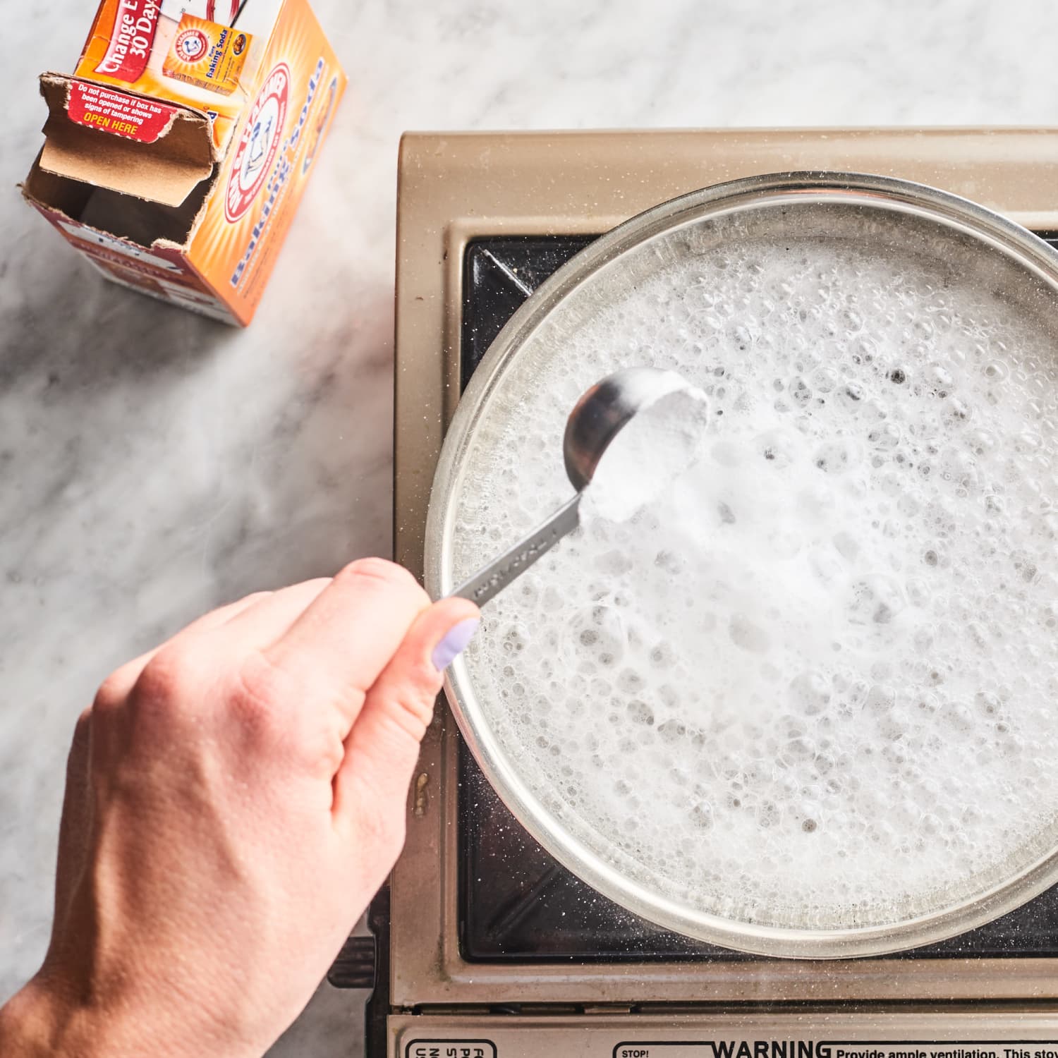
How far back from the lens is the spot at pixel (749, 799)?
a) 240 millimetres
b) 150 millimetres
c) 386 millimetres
c)
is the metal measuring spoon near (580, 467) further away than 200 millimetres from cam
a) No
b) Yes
b)
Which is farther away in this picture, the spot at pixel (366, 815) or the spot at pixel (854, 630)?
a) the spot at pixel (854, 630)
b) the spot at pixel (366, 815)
a)
